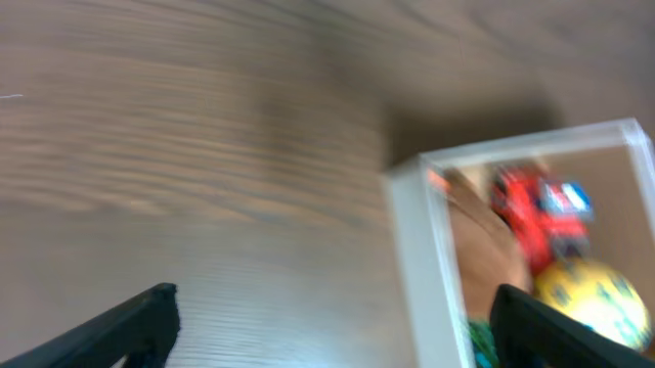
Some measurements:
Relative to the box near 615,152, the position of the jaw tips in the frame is lower.
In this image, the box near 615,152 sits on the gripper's right.
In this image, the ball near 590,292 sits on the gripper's right.
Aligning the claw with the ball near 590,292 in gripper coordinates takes 19 centimeters right and 11 centimeters down.
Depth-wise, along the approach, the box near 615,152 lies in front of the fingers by 19 centimeters.
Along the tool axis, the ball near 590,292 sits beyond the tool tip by 11 centimeters.
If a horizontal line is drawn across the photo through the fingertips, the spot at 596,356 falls below it.
